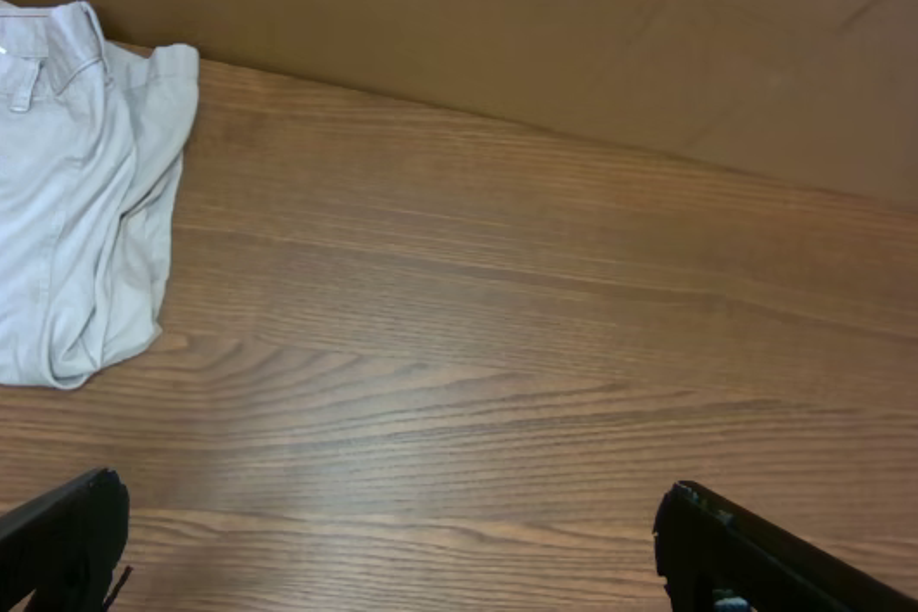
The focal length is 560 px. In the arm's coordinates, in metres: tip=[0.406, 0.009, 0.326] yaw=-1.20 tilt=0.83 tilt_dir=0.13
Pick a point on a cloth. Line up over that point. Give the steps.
Cloth: at (11, 147)
Going straight down, the gripper lands at: (274, 502)
Error right in the image ≈ -0.207 m
Error up in the image ≈ 0.236 m
Image right, in the arm's axes = (cos(yaw), sin(yaw)) = (cos(-1.20), sin(-1.20)) = (0.362, -0.932)
Image up, in the arm's axes = (-sin(yaw), cos(yaw)) = (0.932, 0.362)
Move = error right × image right + error up × image up = -0.207 × (0.362, -0.932) + 0.236 × (0.932, 0.362) = (0.145, 0.278) m
New position = tip + move = (0.406, 0.009) + (0.145, 0.278) = (0.551, 0.287) m
Distance to move = √(0.145² + 0.278²) = 0.314 m
Lined up before moving (within 0.02 m)? 0.314 ≥ 0.02, so no
